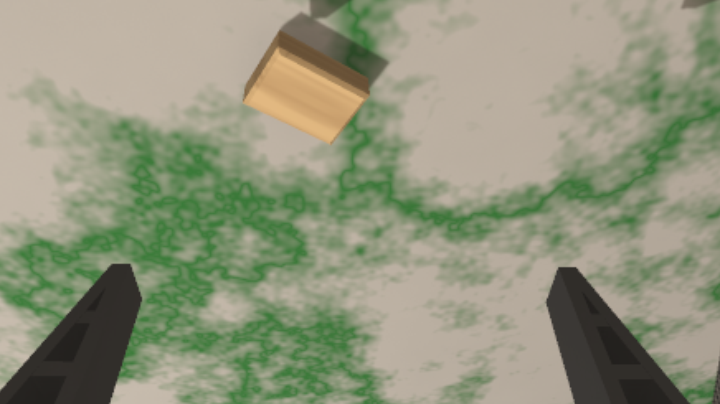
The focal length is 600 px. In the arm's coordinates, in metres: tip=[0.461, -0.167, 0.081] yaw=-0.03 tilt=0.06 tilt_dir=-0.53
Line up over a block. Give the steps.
Block: at (306, 88)
Where the gripper would land: (336, 118)
Error right in the image: about -0.009 m
Error up in the image: about 0.012 m
Image right, in the arm's axes = (cos(yaw), sin(yaw)) = (cos(-0.03), sin(-0.03)) = (1.000, -0.030)
Image up, in the arm's axes = (-sin(yaw), cos(yaw)) = (0.030, 1.000)
Move = error right * image right + error up * image up = -0.009 * (1.000, -0.030) + 0.012 * (0.030, 1.000) = (-0.009, 0.012) m
New position = tip + move = (0.461, -0.167) + (-0.009, 0.012) = (0.452, -0.155) m
Distance to move = sqrt((-0.009)^2 + 0.012^2) = 0.015 m
Lined up already (within 0.02 m)? 0.015 < 0.02, so yes
